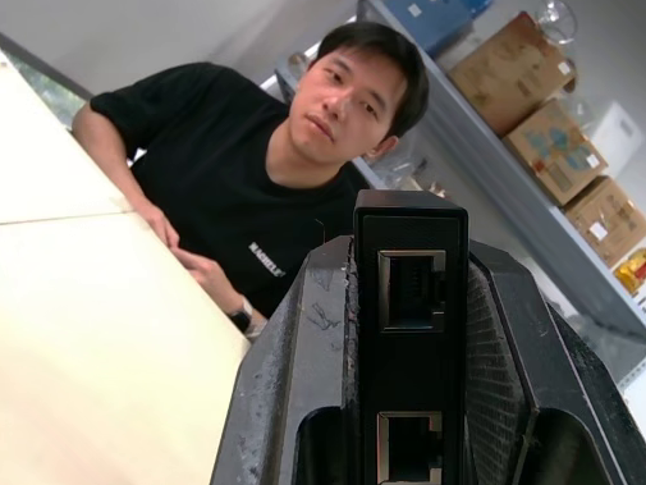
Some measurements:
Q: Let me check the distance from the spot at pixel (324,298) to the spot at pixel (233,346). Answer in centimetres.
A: 61.8 cm
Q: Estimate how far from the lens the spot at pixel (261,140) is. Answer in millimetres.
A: 880 mm
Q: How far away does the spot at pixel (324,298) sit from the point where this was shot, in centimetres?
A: 7.4 cm
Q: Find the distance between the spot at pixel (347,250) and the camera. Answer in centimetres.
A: 8.9 cm
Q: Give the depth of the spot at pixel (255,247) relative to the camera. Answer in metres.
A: 0.860 m
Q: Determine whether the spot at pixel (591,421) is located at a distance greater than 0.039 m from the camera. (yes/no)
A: yes
